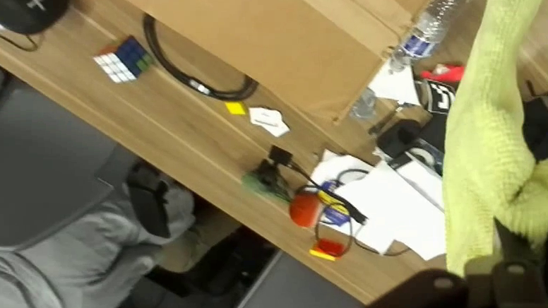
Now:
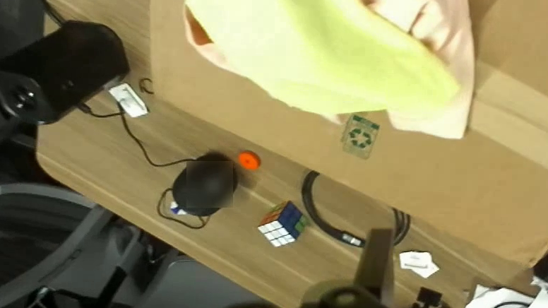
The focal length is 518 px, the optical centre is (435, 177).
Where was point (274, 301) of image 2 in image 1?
[125, 143]
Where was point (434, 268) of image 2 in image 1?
[284, 127]
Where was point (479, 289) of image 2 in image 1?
[327, 153]
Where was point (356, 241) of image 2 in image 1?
[205, 89]
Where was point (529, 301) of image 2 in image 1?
[369, 170]
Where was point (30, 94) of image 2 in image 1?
out of view
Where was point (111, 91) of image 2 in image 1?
out of view
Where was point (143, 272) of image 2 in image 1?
out of view
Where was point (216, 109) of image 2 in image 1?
out of view
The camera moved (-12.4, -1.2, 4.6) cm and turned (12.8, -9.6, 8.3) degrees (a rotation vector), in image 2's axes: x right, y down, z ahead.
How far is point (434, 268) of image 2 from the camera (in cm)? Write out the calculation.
Same point in image 1: (284, 127)
Lens distortion: small
Without the rotation = (284, 127) rotated by (-12.8, 9.6, -8.3) degrees = (377, 258)
Shift in x = 377 - 434 = -57 px
Pixels from centre = 377 - 435 = -58 px
Depth = (focal length * move right - pixels from centre * move ahead) / shift = (518 * (-12.4) - (-58) * 4.6) / (-57) = (-6423.2 - (-266.8)) / (-57) = -6156.4 / (-57) = 108.0 cm
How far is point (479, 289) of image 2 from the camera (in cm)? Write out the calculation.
Same point in image 1: (327, 153)
Lens distortion: small
Without the rotation = (327, 153) rotated by (-12.8, 9.6, -8.3) degrees = (420, 279)
Shift in x = 420 - 479 = -59 px
Pixels from centre = 420 - 435 = -15 px
Depth = (focal length * move right - pixels from centre * move ahead) / shift = (518 * (-12.4) - (-15) * 4.6) / (-59) = (-6423.2 - (-69)) / (-59) = -6354.2 / (-59) = 107.7 cm
